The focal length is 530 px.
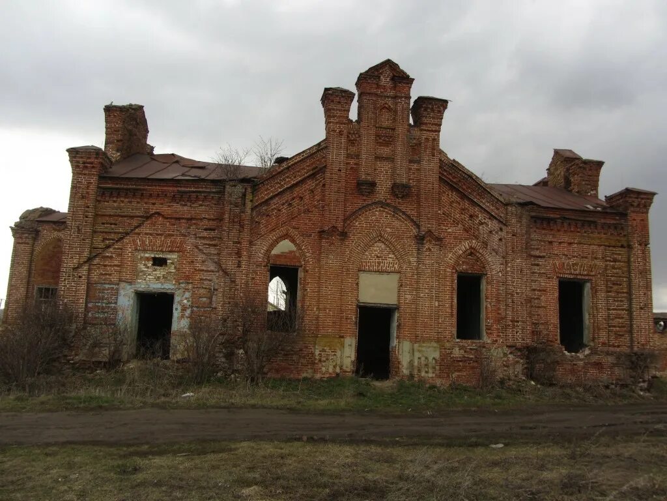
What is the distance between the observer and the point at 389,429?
9836mm

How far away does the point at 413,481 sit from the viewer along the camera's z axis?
22.3 ft

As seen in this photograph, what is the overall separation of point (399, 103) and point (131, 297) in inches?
360

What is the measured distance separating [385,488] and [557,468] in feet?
9.35

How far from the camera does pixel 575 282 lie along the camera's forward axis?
659 inches

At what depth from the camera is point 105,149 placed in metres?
17.2

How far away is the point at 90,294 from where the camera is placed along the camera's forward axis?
13.9m

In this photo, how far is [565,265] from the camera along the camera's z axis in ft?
51.2

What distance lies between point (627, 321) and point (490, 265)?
15.4ft

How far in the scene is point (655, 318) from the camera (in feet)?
67.7

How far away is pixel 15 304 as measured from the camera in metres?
18.4

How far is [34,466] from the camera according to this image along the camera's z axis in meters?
7.20

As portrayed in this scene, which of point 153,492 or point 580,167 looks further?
point 580,167

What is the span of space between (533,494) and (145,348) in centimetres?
1103

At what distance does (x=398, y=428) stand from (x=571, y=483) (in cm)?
354

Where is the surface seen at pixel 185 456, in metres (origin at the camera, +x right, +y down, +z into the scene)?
(-2.17, 3.04, 7.76)

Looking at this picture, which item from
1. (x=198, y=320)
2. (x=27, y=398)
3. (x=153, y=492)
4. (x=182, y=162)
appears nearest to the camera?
(x=153, y=492)

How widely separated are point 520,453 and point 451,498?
2.74 metres

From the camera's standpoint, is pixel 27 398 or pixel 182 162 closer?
pixel 27 398

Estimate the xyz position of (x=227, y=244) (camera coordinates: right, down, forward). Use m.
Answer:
(-2.84, -0.15, 14.04)

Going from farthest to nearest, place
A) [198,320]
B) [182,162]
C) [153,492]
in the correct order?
[182,162]
[198,320]
[153,492]

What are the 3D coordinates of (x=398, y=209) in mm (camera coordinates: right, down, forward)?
(1801, -1150, 14648)

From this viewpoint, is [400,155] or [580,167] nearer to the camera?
[400,155]
